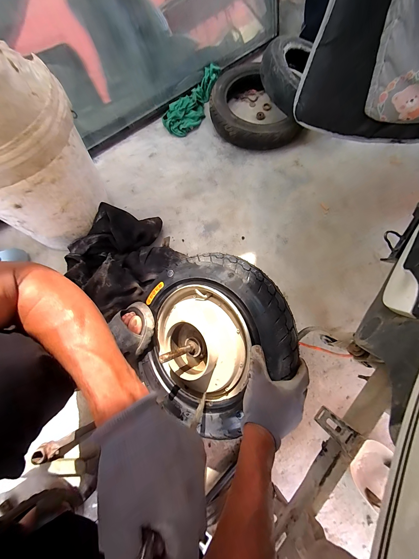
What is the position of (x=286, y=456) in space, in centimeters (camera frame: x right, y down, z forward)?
(19.3, 44.1, 53.1)

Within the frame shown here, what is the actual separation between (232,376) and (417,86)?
659mm

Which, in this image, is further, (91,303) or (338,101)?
(338,101)

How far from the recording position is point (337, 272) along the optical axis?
66.1 centimetres

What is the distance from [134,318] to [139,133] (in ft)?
2.406

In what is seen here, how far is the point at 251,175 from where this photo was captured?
765 mm

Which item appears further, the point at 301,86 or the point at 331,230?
the point at 331,230

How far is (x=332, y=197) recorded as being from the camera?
0.744 m

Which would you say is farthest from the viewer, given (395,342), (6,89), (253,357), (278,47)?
(278,47)

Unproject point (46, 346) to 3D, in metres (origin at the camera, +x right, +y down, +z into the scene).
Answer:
(-0.181, 0.074, 0.237)

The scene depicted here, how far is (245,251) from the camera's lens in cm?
68.3

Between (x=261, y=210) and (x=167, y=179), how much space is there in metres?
0.356

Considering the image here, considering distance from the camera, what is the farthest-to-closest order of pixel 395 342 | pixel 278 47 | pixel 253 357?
pixel 278 47 → pixel 253 357 → pixel 395 342

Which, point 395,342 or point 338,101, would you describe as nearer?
point 395,342

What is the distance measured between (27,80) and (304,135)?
85.8 centimetres

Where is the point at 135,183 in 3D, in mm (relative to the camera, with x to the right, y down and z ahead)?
(-263, -340, 752)

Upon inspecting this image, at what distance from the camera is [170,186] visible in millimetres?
761

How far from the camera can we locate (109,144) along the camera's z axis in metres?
0.794

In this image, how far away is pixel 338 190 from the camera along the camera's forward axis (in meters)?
0.752

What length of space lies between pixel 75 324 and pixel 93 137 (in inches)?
32.14

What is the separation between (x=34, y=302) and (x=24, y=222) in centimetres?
38.2

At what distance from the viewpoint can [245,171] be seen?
2.527ft

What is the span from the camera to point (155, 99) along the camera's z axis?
819mm
